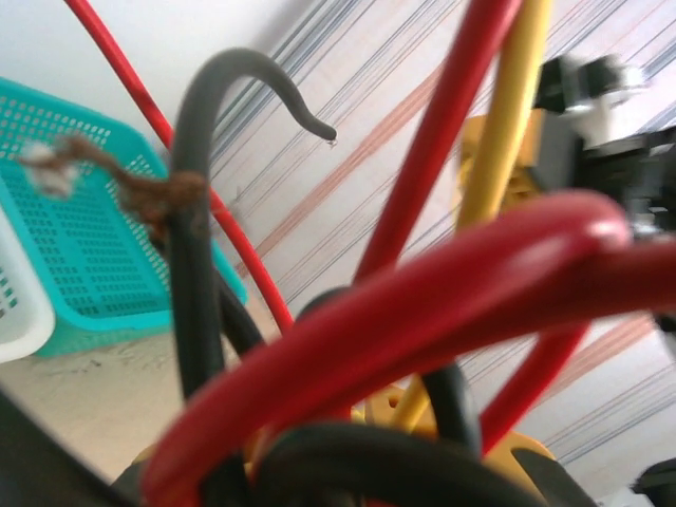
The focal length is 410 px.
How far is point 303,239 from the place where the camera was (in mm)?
829

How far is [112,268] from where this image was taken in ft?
1.802

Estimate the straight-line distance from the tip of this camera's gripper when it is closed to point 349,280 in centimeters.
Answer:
70.8

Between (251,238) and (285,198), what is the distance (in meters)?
0.113

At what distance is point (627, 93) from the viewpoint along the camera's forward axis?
274 millimetres

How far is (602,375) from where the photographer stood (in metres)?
0.663

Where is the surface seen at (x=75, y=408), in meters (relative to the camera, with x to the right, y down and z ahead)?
(-0.250, 0.152, 0.394)

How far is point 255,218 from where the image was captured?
0.861 m

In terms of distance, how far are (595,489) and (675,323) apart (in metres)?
0.533

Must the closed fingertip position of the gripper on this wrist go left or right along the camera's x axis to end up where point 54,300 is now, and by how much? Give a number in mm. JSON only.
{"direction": "left", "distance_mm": 229}

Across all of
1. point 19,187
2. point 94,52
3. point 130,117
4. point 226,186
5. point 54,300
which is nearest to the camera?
point 54,300

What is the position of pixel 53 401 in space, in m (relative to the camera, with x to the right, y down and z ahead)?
(-0.264, 0.142, 0.383)

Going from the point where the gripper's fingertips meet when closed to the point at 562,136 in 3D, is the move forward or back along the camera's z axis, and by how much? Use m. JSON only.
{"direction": "forward", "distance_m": 0.142}

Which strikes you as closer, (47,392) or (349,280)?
(47,392)

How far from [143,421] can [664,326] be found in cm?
49.8

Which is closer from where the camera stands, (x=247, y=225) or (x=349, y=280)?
(x=349, y=280)

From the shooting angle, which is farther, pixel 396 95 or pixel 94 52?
pixel 396 95

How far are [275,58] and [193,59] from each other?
157 mm

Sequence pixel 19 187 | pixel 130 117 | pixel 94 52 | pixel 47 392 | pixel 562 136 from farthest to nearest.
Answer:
1. pixel 130 117
2. pixel 94 52
3. pixel 19 187
4. pixel 47 392
5. pixel 562 136

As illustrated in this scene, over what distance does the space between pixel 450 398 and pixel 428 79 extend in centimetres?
75.8

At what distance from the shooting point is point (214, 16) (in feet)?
2.319

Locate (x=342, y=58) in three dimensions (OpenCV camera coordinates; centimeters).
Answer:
(1.7, -36.8, 78.6)

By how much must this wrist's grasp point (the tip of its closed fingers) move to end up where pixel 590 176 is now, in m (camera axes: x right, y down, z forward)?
(0.154, -0.079, 0.151)

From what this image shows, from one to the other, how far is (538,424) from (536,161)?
2.096 ft

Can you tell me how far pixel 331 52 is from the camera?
2.600 ft

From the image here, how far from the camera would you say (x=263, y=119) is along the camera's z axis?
84.4 centimetres

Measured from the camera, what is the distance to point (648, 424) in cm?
64.8
